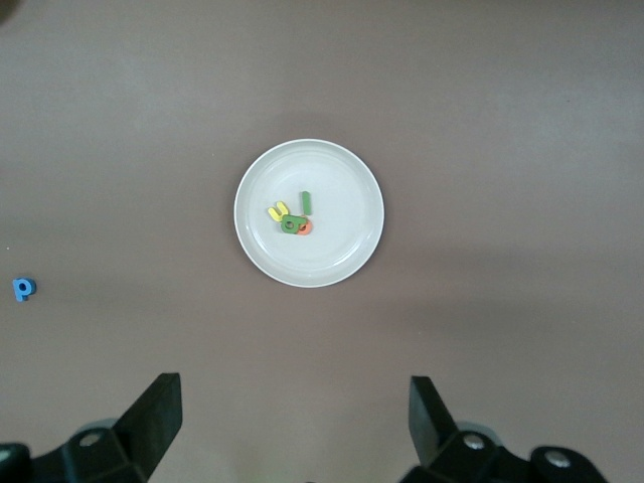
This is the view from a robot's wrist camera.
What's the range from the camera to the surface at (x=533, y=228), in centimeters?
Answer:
54.4 centimeters
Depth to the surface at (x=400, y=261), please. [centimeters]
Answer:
55.3 centimeters
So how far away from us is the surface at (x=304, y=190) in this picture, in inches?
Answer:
20.8 inches
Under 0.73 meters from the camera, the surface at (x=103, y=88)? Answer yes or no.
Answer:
yes
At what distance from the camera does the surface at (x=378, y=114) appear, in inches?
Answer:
20.2 inches
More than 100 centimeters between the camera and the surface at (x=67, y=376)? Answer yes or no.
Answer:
no
